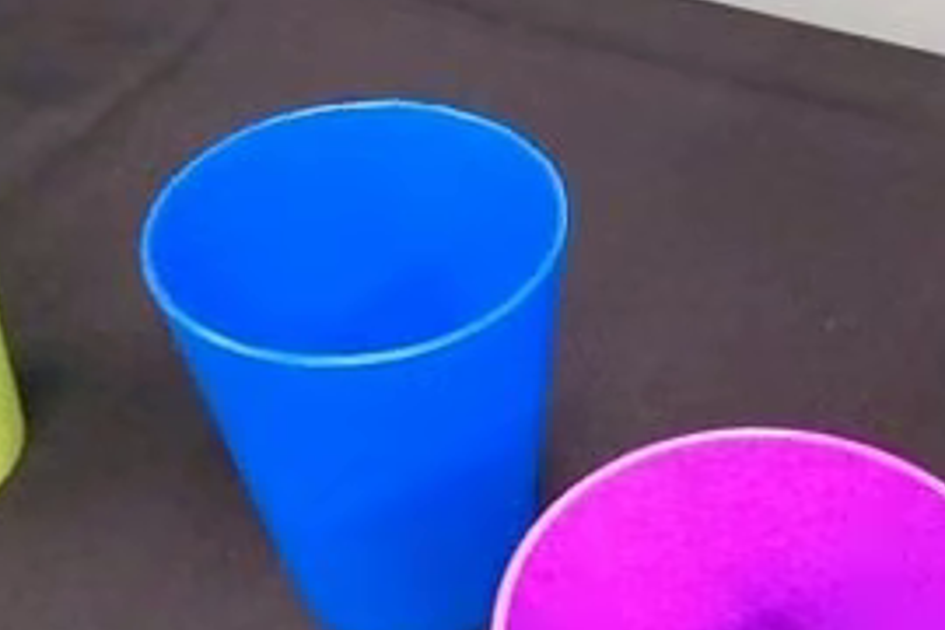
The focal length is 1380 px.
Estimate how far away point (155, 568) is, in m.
0.263
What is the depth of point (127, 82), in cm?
38.0
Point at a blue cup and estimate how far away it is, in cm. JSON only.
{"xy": [355, 260], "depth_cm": 24.6}
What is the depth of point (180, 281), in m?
0.209
